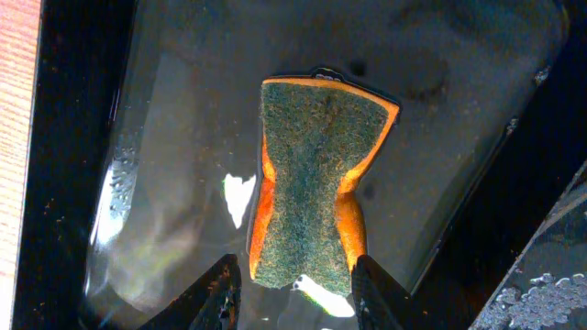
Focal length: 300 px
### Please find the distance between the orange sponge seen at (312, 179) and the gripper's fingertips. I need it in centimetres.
4

